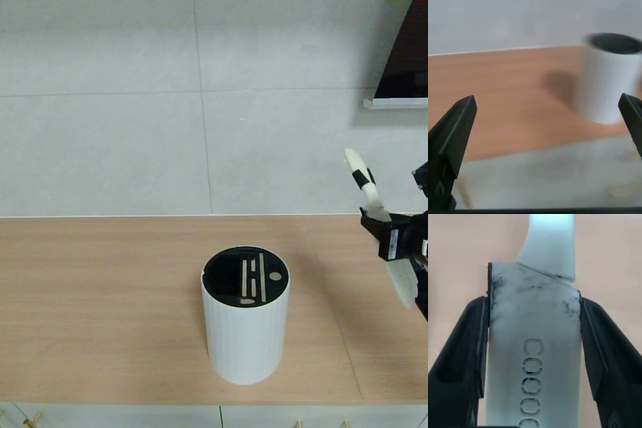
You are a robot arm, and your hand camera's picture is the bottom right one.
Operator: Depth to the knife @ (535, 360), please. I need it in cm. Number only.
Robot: 12.0
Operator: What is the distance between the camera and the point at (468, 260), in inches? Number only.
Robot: 21.2
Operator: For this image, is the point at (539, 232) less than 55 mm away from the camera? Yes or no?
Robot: No
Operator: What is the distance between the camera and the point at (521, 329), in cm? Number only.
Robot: 12.1
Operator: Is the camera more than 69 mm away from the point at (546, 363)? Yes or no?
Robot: Yes
